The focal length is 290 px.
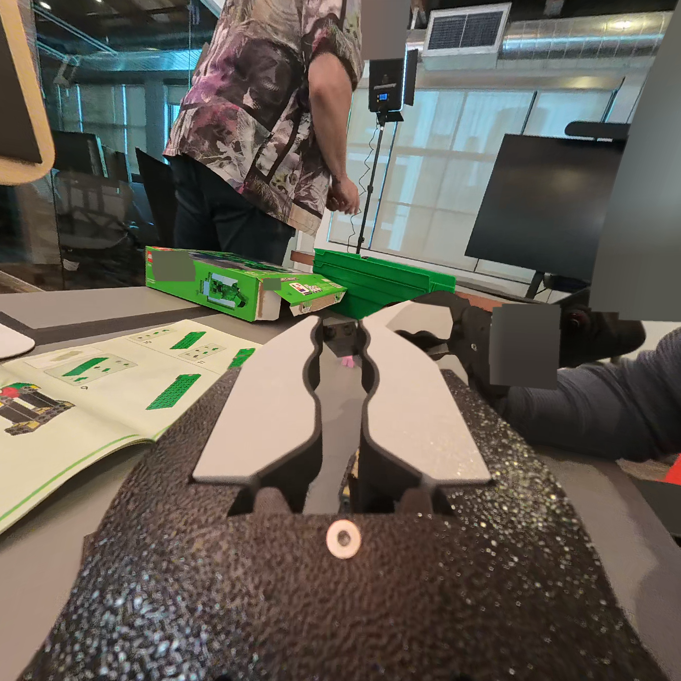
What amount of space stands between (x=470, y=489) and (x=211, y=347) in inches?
13.94

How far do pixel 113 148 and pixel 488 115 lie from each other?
5.530m

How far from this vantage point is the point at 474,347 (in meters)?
0.218

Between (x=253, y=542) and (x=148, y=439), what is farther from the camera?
(x=148, y=439)

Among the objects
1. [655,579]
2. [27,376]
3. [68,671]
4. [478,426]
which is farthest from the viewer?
[27,376]

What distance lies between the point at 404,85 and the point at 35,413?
207.5cm

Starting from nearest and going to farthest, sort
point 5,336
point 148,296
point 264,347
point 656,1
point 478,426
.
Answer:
1. point 478,426
2. point 264,347
3. point 5,336
4. point 148,296
5. point 656,1

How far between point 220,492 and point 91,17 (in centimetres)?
621.6

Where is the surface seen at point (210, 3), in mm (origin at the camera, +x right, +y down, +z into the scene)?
(-1055, -2740, 2325)

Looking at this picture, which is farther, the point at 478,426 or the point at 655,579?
the point at 655,579

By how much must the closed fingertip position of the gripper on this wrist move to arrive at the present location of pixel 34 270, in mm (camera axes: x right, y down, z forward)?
(-2768, -622, 2441)

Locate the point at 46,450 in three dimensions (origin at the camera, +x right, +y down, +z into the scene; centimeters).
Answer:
(-16.8, 6.3, 16.3)

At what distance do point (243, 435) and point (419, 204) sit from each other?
445.4 cm

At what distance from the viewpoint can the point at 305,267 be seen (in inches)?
170.71

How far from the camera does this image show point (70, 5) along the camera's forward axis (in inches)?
133.77

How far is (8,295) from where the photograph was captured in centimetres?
38.7

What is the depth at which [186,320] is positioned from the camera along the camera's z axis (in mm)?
423

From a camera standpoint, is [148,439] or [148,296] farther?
[148,296]

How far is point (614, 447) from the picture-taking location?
0.955ft

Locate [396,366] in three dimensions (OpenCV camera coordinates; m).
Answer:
(0.019, 0.009, 0.096)

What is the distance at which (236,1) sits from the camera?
2.393 feet

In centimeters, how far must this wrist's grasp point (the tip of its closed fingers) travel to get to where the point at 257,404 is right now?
7.3

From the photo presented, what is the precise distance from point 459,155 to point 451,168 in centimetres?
16.5

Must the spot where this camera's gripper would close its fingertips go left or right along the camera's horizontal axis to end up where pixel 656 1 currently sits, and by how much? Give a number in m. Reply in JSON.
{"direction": "right", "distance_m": 2.705}

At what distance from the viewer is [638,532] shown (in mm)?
213

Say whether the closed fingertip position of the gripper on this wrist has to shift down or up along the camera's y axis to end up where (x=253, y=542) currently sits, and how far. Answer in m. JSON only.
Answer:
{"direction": "down", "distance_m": 0.044}

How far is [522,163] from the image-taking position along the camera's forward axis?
230.3cm
